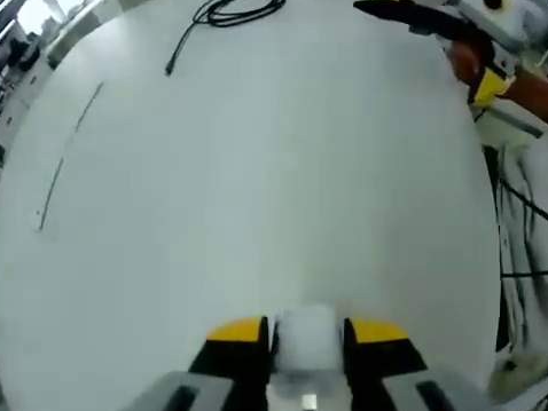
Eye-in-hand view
how far is it the spot at pixel x=161, y=89 to the spot at pixel x=468, y=316
a. 0.13m b. 0.42m c. 0.08m d. 0.24m
Answer:
b
Estimate how far from the lens the spot at pixel x=154, y=365 is.
a. 0.16m b. 0.10m
Answer:
a
please estimate depth for the spot at pixel x=354, y=333
a. 0.16m b. 0.09m
Answer:
b
